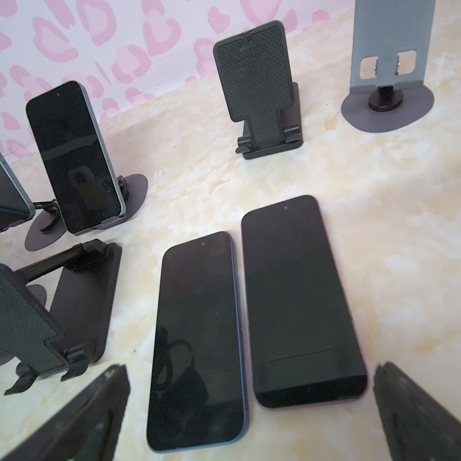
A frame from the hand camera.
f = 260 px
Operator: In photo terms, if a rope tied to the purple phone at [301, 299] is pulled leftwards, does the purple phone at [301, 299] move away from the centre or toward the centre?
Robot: toward the centre
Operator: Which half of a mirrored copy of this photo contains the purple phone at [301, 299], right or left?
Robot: left
